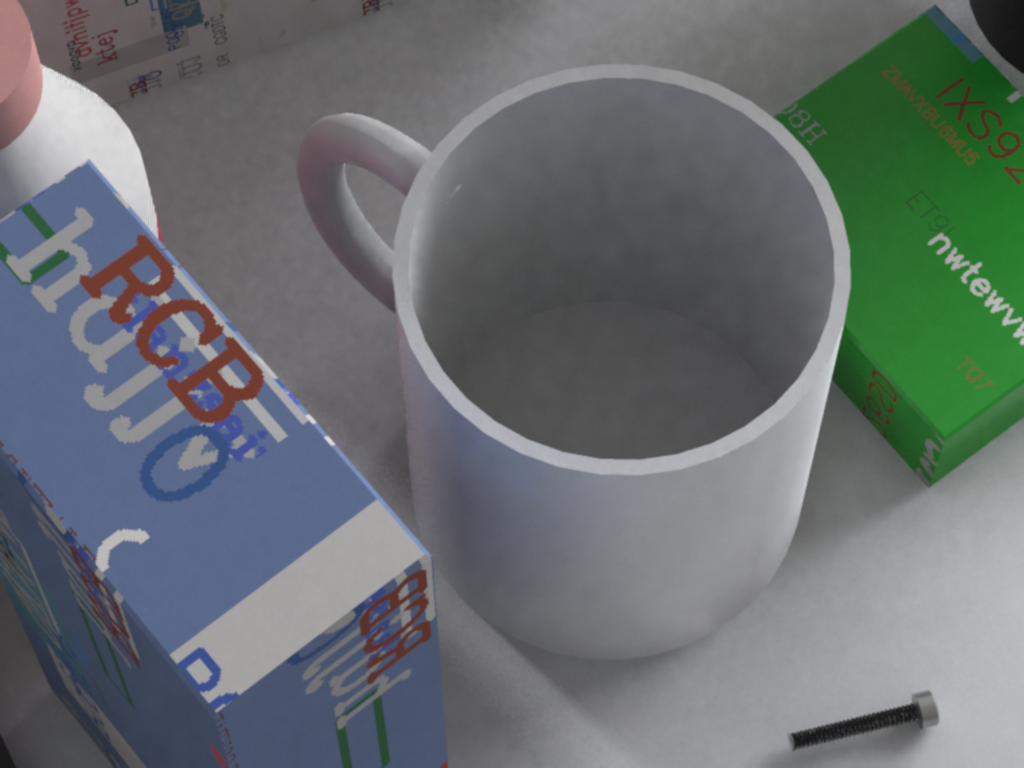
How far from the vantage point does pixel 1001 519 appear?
648 millimetres

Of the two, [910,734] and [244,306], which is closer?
[910,734]

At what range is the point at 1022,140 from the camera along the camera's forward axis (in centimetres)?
65.6

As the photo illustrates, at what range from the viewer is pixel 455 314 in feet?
2.07

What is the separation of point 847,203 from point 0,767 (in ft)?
0.71

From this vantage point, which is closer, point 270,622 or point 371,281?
point 270,622

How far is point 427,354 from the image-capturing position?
0.55 metres

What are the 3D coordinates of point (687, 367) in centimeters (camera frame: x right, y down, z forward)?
(3.8, -0.4, 65.9)

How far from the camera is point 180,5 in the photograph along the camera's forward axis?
2.179 ft

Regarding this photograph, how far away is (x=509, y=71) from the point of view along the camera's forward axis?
0.69 metres

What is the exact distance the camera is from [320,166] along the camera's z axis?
0.60 metres

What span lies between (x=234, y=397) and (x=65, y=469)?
0.090 feet

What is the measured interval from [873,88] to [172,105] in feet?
0.53

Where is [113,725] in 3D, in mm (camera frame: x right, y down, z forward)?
(-75, 65, 568)

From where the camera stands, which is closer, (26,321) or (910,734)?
(26,321)

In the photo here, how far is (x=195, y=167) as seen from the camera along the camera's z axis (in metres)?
0.68

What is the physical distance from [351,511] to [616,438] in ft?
0.69
